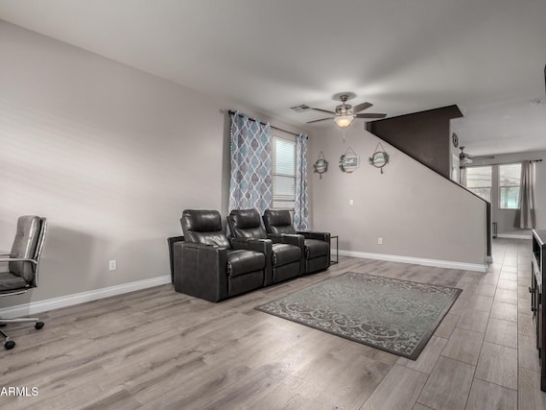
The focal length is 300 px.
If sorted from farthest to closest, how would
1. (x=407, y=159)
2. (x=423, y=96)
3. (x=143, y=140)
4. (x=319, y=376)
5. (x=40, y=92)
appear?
1. (x=407, y=159)
2. (x=423, y=96)
3. (x=143, y=140)
4. (x=40, y=92)
5. (x=319, y=376)

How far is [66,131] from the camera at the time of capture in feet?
10.3

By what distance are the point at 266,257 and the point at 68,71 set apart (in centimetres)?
295

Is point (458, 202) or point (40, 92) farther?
point (458, 202)

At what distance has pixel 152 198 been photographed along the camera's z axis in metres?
3.86

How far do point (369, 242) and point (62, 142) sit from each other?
5054 millimetres

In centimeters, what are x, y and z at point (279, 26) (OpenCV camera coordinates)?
(6, -166, 277)

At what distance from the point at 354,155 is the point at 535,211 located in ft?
21.4

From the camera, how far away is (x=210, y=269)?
3211 mm

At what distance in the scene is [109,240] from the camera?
3.47 meters

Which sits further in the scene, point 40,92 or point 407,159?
point 407,159

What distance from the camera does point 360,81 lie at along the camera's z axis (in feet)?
12.9

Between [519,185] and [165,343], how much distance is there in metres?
10.9

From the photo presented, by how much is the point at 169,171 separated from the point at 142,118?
28.6 inches

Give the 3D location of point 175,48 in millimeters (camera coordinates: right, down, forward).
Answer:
(-1039, -1663, 3192)

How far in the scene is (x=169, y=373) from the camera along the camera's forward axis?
1.86 metres

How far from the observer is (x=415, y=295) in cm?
342

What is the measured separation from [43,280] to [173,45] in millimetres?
2713

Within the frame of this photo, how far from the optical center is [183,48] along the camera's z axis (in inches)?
126

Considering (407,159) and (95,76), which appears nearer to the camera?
(95,76)

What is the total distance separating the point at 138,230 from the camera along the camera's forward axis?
374 cm

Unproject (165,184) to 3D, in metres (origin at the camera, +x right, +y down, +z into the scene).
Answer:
(-1.43, -0.27, 4.00)

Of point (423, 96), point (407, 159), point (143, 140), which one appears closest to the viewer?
point (143, 140)
